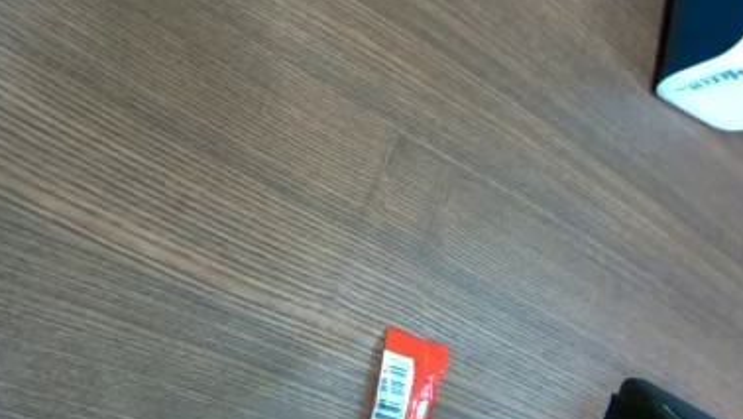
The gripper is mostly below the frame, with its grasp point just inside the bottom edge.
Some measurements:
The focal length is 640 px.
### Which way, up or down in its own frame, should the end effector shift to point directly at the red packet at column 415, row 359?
Down

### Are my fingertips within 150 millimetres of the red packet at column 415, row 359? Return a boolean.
False

